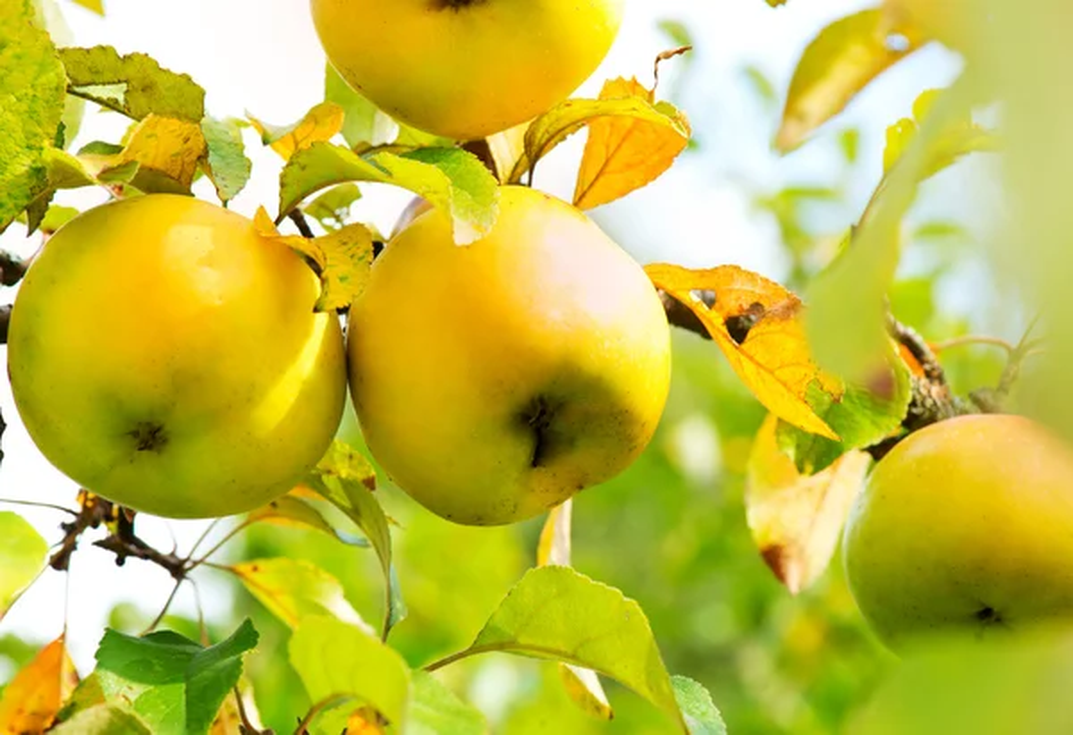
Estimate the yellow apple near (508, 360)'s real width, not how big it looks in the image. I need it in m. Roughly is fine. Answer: About 0.08 m.
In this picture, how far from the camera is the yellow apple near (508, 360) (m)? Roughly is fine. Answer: About 0.46 m.
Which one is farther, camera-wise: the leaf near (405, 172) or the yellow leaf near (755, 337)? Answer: The yellow leaf.
